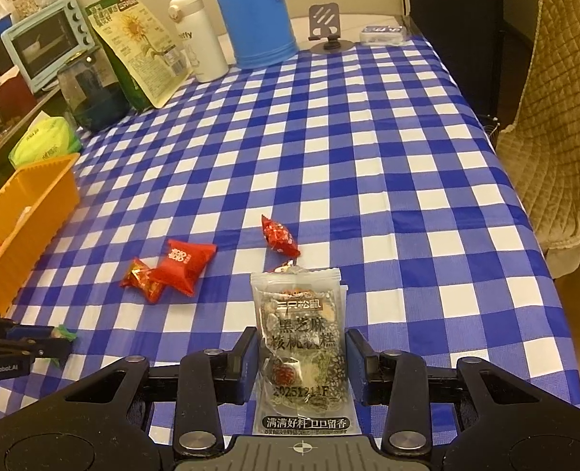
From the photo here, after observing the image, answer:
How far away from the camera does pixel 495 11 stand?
770 mm

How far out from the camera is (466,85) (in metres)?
0.973

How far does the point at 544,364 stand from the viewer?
19.1cm

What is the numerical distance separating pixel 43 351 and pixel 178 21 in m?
0.580

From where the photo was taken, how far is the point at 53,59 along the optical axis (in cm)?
107.7

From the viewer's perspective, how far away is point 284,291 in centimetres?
14.2

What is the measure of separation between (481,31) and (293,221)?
3.127ft

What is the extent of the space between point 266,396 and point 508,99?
7.347 feet

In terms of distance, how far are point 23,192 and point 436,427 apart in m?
0.673

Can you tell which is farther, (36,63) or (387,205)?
(36,63)

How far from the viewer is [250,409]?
0.729 ft

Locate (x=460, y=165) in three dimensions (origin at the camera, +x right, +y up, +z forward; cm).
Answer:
(17.6, 7.5, 33.8)

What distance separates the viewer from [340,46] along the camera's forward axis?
2.077ft

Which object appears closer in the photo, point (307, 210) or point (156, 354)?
point (156, 354)

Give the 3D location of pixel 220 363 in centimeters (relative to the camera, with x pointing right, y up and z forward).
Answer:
(-1.9, -3.5, 9.4)

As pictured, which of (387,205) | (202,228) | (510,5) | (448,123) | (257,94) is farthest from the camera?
(510,5)

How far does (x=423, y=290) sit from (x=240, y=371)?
19.8cm

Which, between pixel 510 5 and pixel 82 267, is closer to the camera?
pixel 82 267

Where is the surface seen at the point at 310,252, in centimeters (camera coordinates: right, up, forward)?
(1.8, -1.5, 30.6)

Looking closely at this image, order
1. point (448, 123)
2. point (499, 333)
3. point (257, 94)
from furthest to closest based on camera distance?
point (257, 94) > point (448, 123) > point (499, 333)

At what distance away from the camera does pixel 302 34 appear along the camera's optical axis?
0.737 meters

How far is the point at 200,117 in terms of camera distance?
53.5cm

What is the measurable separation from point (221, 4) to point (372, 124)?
0.418 m
